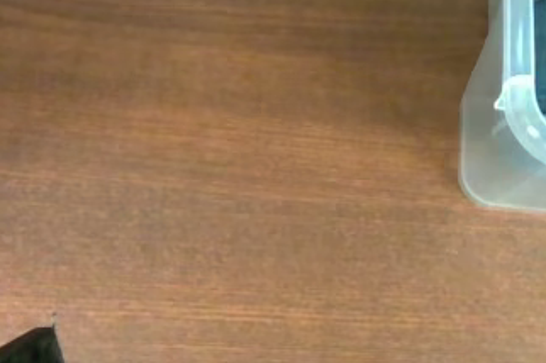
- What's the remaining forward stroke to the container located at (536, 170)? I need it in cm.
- 12.0cm.
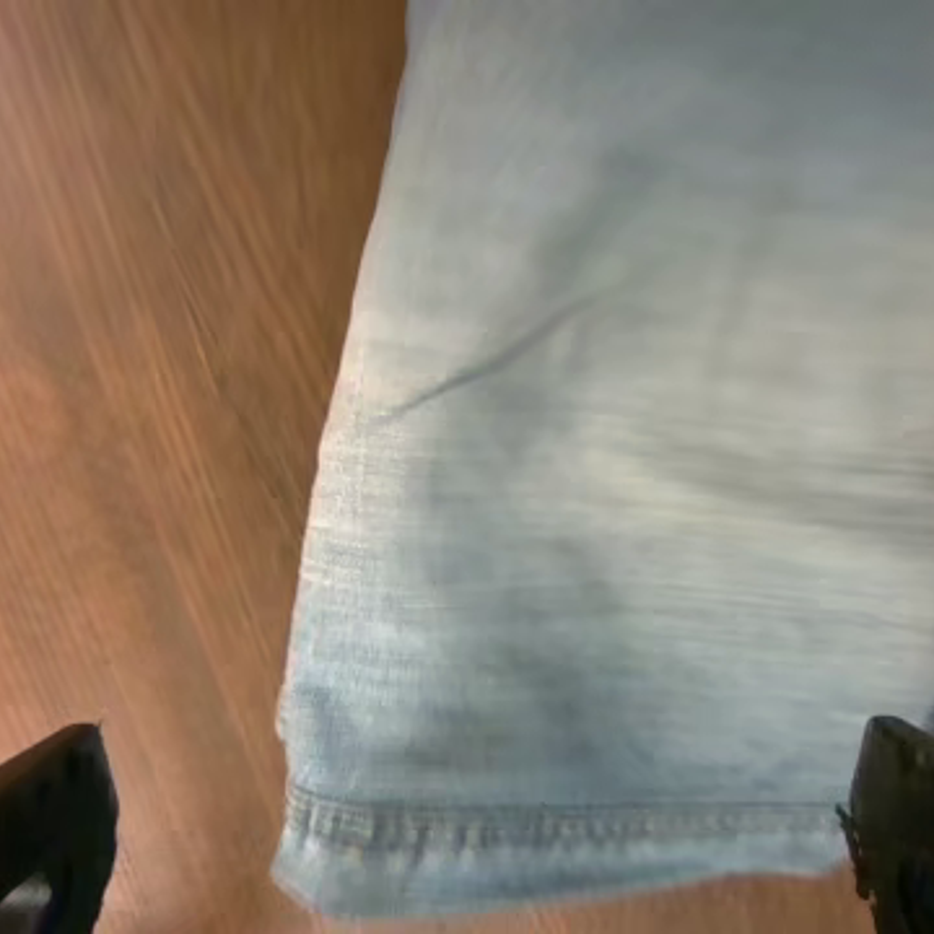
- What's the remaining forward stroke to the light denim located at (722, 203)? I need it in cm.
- 9.4cm.
